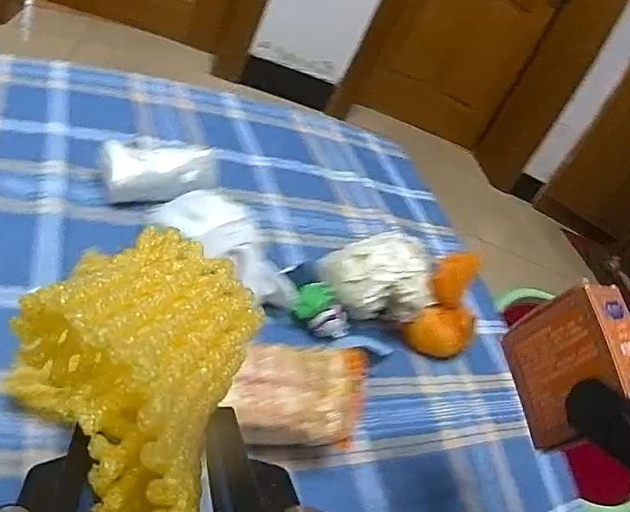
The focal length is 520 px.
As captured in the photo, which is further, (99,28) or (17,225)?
(99,28)

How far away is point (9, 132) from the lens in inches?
11.67

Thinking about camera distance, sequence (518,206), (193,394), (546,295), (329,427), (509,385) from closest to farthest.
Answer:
(193,394) < (329,427) < (509,385) < (546,295) < (518,206)

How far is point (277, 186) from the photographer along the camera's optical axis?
386 millimetres

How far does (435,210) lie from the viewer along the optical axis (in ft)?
1.589

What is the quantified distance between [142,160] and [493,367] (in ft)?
0.905

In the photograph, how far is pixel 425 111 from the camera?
2.303 meters

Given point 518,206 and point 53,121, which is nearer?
point 53,121

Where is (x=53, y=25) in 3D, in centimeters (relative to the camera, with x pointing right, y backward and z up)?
(-90.6, -162.4, 88.4)

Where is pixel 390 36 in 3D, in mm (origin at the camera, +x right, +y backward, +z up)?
(352, -2015, 886)

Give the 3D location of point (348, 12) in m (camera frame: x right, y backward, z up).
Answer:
(0.163, -1.715, 0.851)

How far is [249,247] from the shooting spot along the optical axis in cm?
26.1

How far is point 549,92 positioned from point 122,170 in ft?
7.424

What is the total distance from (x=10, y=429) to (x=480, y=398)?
11.00 inches

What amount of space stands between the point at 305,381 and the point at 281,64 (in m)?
1.763

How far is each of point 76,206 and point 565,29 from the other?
235.8cm

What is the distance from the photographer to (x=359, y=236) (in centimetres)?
38.9

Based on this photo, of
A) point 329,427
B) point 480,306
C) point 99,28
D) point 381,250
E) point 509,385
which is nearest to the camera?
point 329,427

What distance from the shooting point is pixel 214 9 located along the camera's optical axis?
1.827 metres

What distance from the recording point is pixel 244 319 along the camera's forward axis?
0.433 ft

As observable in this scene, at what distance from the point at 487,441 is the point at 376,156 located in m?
0.296

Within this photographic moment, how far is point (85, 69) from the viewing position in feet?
1.299
